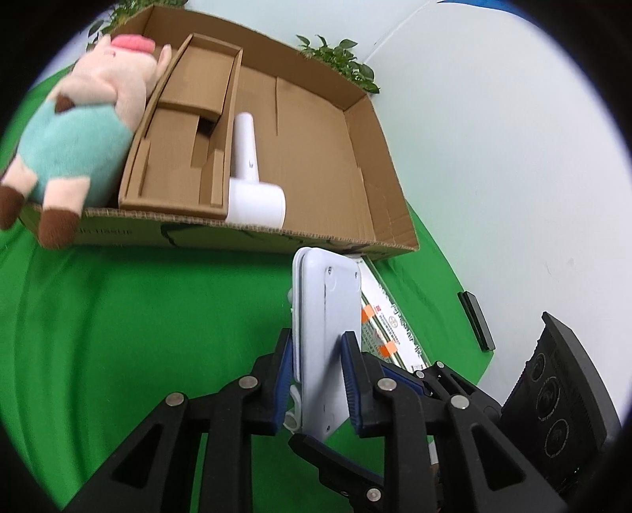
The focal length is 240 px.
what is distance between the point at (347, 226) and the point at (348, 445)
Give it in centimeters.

27.2

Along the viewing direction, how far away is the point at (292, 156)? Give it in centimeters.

30.0

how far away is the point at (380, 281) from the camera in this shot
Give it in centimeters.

27.4

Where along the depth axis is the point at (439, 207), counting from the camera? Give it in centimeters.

66.9

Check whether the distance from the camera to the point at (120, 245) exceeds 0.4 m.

no

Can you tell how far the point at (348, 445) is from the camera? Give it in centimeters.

17.3

